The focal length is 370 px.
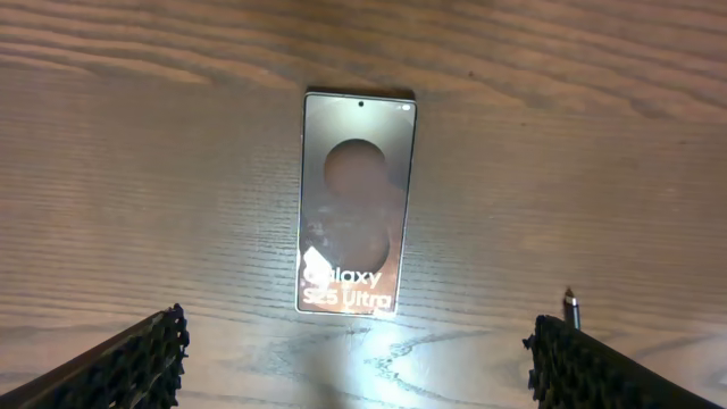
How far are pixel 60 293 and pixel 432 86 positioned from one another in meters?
0.318

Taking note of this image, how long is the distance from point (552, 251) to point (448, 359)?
125 millimetres

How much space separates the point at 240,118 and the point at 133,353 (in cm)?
20.7

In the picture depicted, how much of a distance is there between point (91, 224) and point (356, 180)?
19.6 centimetres

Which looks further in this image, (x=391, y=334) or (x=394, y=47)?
(x=391, y=334)

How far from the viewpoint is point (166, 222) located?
270 millimetres

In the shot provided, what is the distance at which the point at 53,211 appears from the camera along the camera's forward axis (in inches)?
10.36

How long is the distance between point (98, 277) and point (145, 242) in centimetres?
4.8

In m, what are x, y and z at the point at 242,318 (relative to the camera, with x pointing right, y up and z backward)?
(-0.098, -0.090, -0.292)

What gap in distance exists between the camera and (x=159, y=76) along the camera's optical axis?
246 millimetres

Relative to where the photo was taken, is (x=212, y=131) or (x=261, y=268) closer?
(x=212, y=131)

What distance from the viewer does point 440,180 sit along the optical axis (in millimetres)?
275

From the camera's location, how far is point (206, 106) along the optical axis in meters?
0.253

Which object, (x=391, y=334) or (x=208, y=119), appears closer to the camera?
(x=208, y=119)

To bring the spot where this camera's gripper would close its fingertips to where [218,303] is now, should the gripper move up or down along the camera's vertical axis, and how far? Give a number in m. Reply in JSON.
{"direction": "down", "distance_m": 0.044}

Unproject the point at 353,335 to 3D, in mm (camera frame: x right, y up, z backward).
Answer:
(-10, -107, -302)

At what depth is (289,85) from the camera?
0.253m

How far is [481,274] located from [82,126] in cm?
31.0

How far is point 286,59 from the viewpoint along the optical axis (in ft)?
0.816

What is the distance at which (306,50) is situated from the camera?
0.248m

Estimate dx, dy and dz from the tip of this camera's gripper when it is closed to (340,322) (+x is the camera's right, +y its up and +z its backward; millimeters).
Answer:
(-20, -61, -203)

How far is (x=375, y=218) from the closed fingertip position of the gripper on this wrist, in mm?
180

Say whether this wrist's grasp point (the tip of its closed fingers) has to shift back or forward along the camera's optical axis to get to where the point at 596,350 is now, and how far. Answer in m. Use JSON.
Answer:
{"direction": "back", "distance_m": 0.023}

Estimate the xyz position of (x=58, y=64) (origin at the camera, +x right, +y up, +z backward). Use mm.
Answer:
(-203, 93, -241)

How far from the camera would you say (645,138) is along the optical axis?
27.6cm
